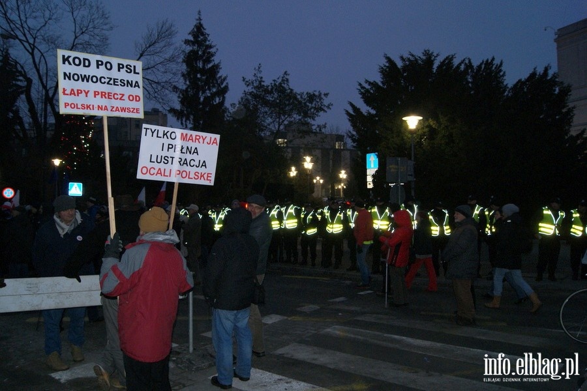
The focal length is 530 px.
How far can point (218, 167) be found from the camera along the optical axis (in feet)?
129

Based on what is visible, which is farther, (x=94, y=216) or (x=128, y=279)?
(x=94, y=216)

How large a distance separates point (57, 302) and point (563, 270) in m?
12.2

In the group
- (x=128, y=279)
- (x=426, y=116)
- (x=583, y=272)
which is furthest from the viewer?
(x=426, y=116)

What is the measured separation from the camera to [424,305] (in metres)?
9.96

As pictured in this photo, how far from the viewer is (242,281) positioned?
548cm

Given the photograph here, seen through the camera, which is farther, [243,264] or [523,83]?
[523,83]

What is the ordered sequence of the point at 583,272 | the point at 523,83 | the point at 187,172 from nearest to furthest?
the point at 187,172 → the point at 583,272 → the point at 523,83

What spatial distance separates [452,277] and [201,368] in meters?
4.16

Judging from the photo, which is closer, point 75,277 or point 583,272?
point 75,277

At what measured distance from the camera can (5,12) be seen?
81.6ft

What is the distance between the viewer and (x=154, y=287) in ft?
13.3

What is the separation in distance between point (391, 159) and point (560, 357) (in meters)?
8.49

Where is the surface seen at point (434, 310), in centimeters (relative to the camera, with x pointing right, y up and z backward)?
(250, -204, -947)

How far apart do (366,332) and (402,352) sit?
105 centimetres

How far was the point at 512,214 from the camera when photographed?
950 cm

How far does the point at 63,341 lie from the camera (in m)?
7.49

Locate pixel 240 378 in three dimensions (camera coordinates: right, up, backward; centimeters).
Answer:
(-57, -199, -577)

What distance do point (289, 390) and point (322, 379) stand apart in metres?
0.49

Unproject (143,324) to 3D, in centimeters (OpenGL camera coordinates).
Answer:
(-113, -97, -404)

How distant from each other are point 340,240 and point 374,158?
842 centimetres

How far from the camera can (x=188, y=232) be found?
1278 centimetres

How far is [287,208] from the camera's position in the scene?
54.2 ft
